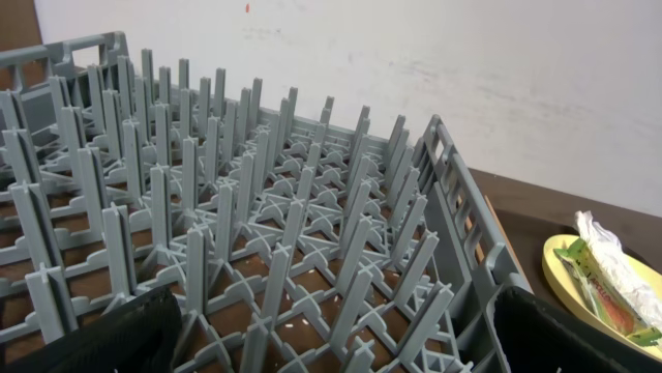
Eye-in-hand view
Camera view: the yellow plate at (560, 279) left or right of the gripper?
right

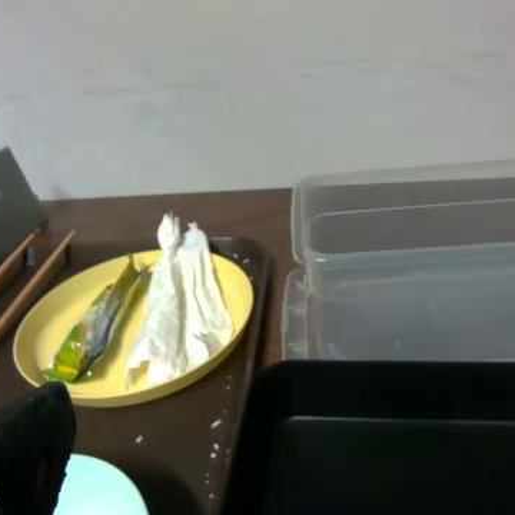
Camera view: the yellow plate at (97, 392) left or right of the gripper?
left

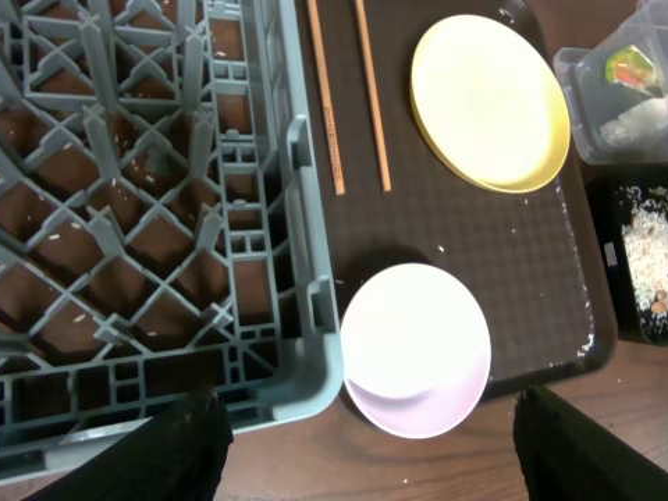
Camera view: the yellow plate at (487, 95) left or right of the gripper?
right

